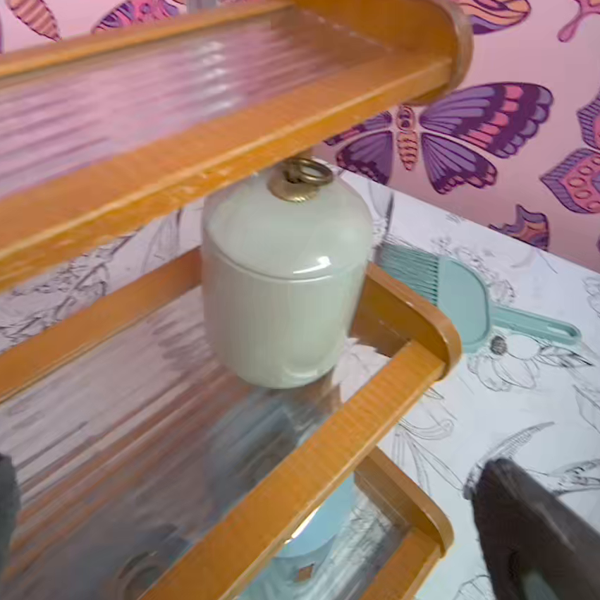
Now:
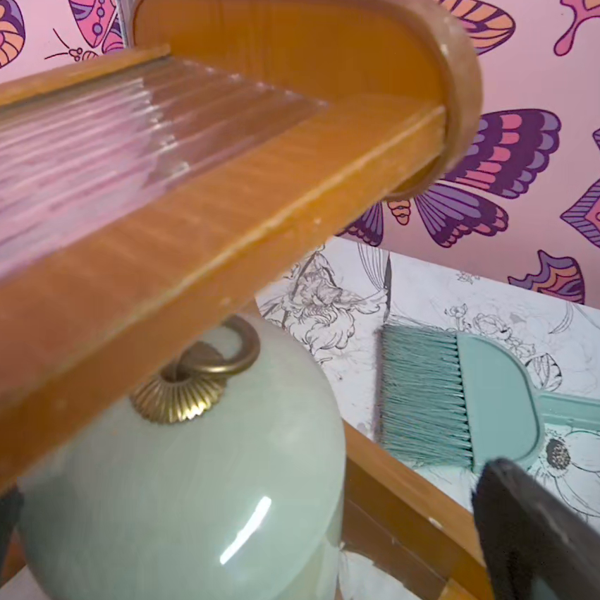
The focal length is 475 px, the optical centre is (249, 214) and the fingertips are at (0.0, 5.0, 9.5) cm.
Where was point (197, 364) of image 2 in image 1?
[301, 179]
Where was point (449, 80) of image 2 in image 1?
[457, 45]
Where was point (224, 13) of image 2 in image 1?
out of view
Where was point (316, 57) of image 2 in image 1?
[389, 29]
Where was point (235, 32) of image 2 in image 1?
[343, 0]
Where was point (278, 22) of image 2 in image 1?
[372, 0]
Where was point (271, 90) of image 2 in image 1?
[358, 38]
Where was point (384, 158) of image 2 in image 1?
[412, 81]
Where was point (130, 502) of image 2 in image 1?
[268, 228]
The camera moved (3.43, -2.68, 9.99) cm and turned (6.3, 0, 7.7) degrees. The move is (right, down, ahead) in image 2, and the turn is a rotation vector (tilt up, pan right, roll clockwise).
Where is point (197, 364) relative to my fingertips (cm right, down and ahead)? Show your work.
Same point in image 1: (301, 179)
Lens distortion: small, but non-square pixels can throw off triangulation
Depth by eye ≈ 10.5 cm
Right of the camera ≈ -1.1 cm
Down from the camera ≈ 3.1 cm
From the fingertips = (right, down, depth) - fingertips = (-1.1, 3.1, 10.5) - (0.0, 5.0, 9.5) = (-1.1, -1.9, 1.0) cm
Would the fingertips close on that exact spot? no
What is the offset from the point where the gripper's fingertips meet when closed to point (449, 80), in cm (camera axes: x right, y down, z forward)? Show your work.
Same point in image 1: (457, 45)
Lens distortion: small, but non-square pixels can throw off triangulation
Depth by eye ≈ 8.8 cm
Right of the camera = (x - centre x) × depth / focal length = (449 - 249) × 8.8 / 475 = 3.7 cm
Down from the camera = (y - centre y) × depth / focal length = (80 - 214) × 8.8 / 475 = -2.5 cm
From the fingertips = (right, down, depth) - fingertips = (3.7, -2.5, 8.8) - (0.0, 5.0, 9.5) = (3.7, -7.5, -0.7) cm
Would the fingertips close on that exact spot? no
